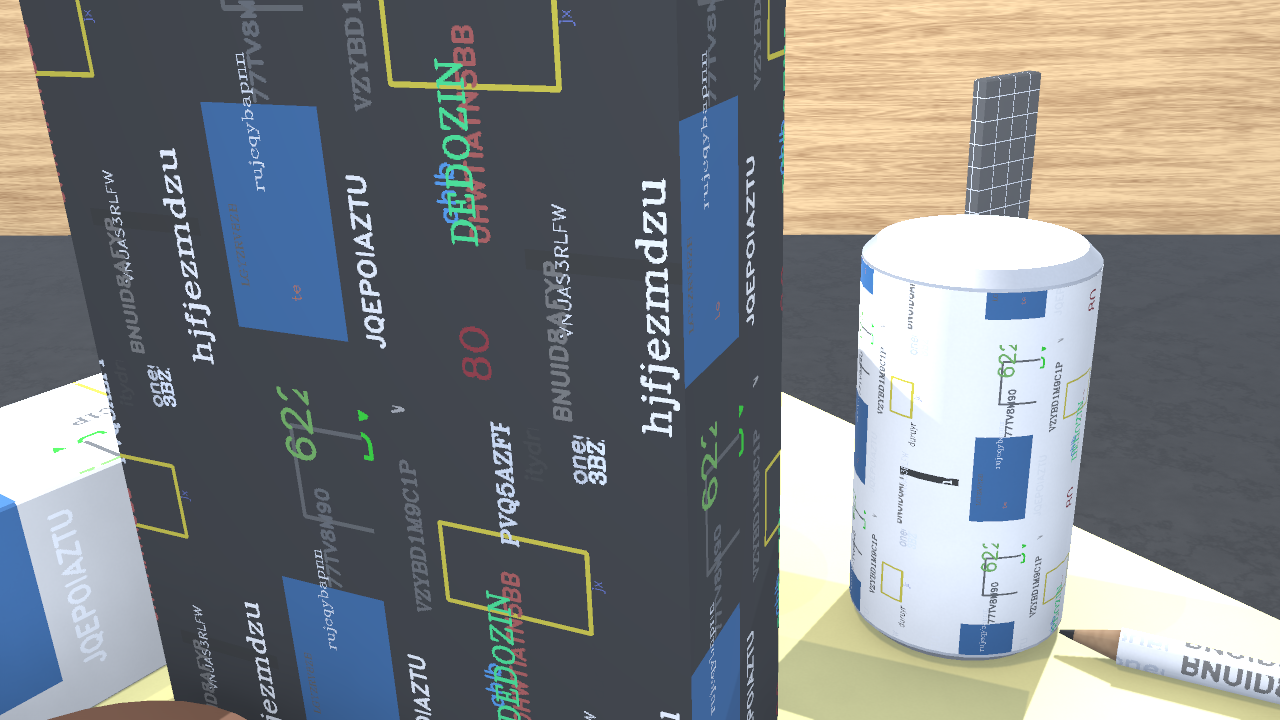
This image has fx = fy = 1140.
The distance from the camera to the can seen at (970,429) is 311 mm.
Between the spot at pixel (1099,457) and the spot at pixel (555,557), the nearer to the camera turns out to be the spot at pixel (555,557).
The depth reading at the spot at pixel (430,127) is 218 mm.
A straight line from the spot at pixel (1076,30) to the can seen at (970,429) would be 3336 mm long.
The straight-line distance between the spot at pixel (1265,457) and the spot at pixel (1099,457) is 294 mm.
